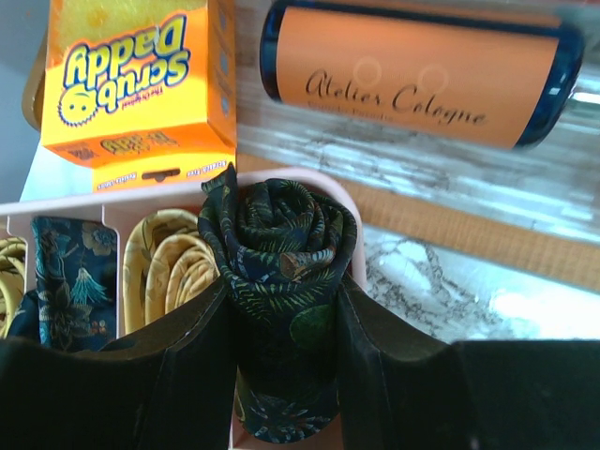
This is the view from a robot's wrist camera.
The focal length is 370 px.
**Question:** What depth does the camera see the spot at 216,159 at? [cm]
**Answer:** ~22.2 centimetres.

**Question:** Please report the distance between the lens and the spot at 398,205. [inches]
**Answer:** ~7.8 inches.

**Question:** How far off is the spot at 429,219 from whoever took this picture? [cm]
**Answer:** ~19.3 centimetres.

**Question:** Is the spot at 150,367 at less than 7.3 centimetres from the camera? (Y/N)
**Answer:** Y.

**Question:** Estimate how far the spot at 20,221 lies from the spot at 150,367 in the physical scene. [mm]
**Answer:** ~182 millimetres.

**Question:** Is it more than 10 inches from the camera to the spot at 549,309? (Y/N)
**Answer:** N.

